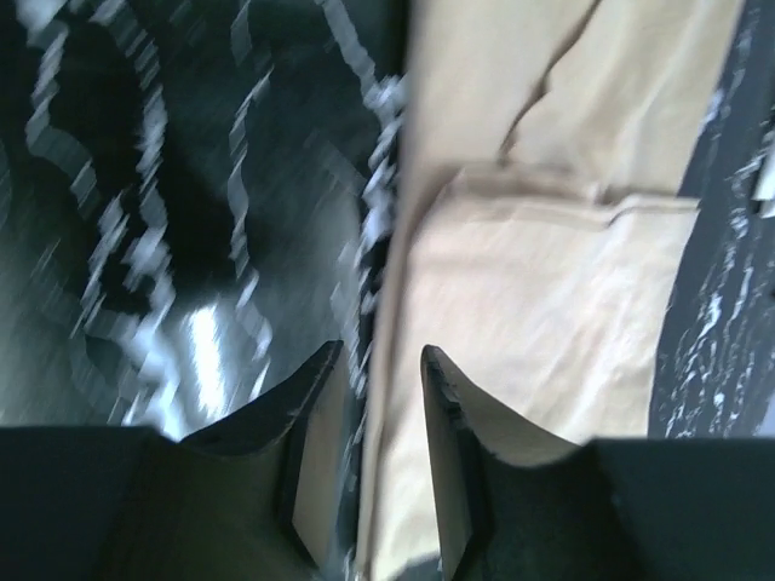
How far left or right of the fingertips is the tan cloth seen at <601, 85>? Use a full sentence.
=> The lateral move that lines the hand up with the tan cloth seen at <601, 85> is 4.1 inches to the right.
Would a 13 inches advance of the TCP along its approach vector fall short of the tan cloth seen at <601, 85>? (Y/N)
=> N
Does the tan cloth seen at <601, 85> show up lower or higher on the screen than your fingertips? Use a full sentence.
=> The tan cloth seen at <601, 85> is higher in the image.
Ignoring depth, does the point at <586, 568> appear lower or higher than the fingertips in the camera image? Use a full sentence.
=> In the camera image, the point at <586, 568> appears lower than the fingertips.
